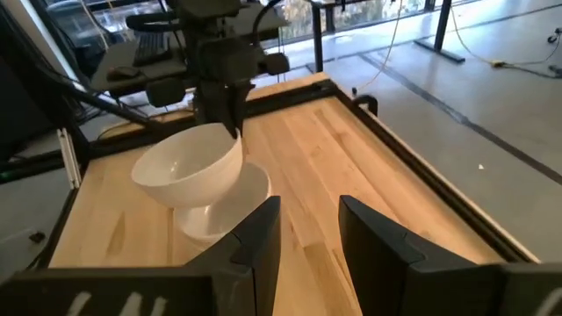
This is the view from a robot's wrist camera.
lateral delta fingertips to the white bowl at pixel (204, 158)
Reply in plain English. It's 5.8 inches to the left.
Along the approach direction, how far must the gripper still advance to reach the white bowl at pixel (204, 158)? Reply in plain English. The white bowl at pixel (204, 158) is 13.7 inches ahead.
